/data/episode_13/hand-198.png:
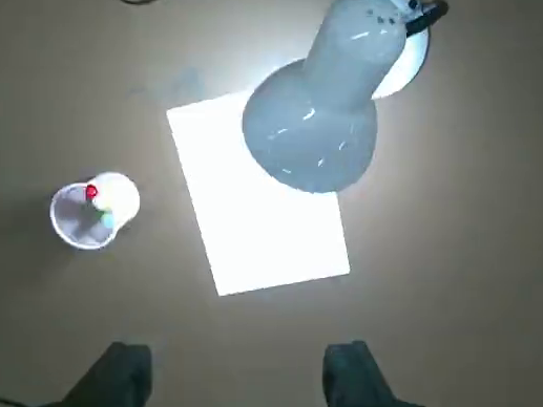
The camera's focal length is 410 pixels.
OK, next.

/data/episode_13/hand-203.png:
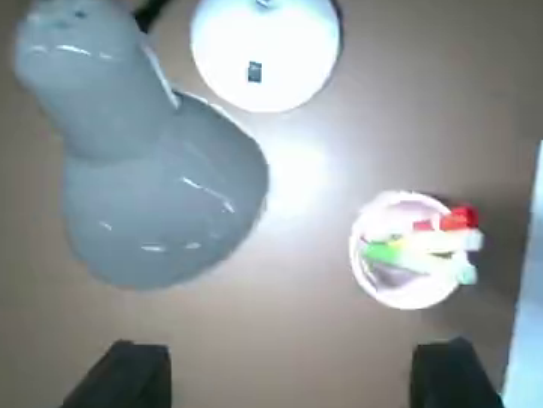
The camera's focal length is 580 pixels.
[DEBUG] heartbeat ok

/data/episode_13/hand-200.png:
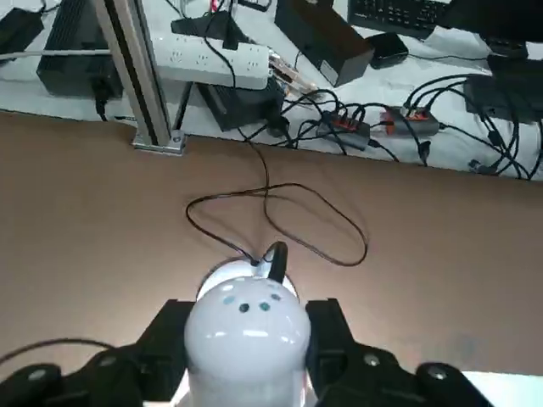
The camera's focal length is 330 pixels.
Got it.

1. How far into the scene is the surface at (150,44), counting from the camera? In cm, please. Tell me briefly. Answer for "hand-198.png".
About 55.4cm.
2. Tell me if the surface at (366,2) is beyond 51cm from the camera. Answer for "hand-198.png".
no
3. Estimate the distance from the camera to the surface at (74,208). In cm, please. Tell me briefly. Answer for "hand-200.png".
The surface at (74,208) sits about 48.4cm away.
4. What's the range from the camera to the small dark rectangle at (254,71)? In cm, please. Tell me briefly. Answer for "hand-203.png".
I'd say 51.5cm.
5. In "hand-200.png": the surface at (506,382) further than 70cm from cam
no
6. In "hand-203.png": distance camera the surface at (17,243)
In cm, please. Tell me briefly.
It's 59.6cm away.
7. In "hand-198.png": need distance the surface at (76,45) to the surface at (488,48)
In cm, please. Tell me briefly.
Around 55.2cm.
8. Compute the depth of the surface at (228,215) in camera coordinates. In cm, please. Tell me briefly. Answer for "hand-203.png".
Roughly 29.1cm.
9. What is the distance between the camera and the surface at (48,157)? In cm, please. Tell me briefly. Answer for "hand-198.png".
59.8cm, roughly.
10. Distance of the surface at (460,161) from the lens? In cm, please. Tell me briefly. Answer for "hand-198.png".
The surface at (460,161) sits about 58.3cm away.
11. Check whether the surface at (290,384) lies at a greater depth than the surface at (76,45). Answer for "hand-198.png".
yes
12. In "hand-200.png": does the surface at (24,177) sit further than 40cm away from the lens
yes
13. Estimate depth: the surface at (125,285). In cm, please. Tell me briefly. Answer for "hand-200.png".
It's about 44.5cm away.
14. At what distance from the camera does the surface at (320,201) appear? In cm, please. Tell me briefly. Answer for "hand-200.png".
About 54.0cm.
